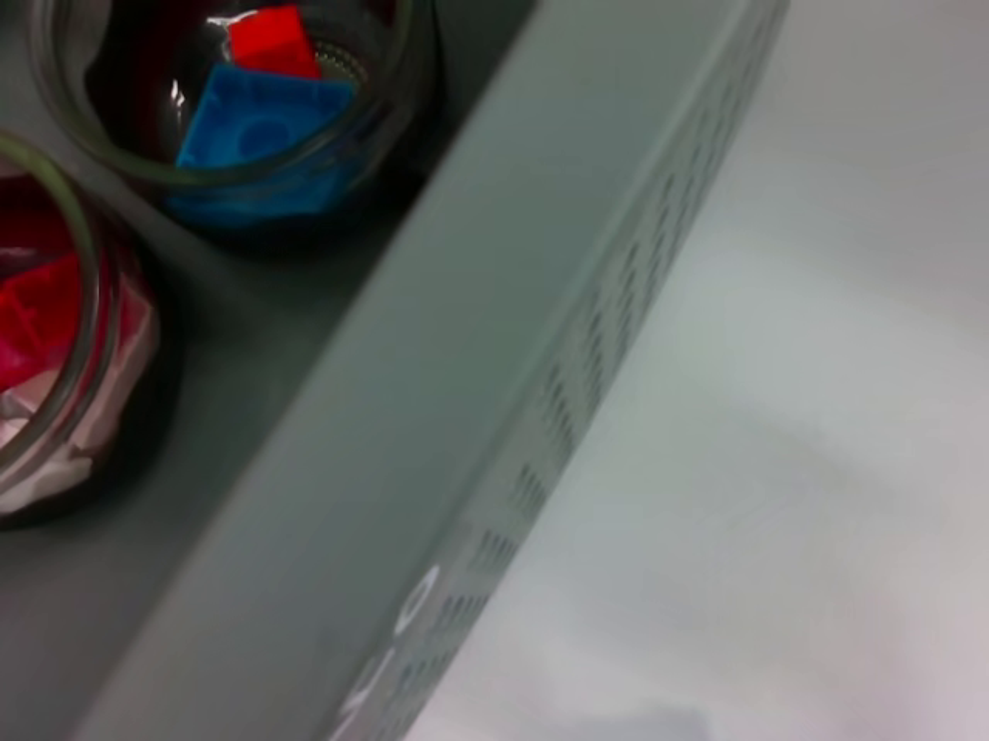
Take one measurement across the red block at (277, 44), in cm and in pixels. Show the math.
Real size: about 1.7 cm
Edge pixels: (232, 51), (308, 41)
Size in pixels = sqrt((308 - 232)^2 + (51 - 41)^2) = 77 px
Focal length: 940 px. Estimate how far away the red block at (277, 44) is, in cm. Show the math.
Depth = focal length * real size / size in pixels = 940 * 1.7 / 77 = 20.8 cm
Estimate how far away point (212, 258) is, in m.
0.216
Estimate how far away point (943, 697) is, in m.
0.184
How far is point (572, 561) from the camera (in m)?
0.196
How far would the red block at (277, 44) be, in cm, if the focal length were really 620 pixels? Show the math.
Depth = focal length * real size / size in pixels = 620 * 1.7 / 77 = 13.7 cm
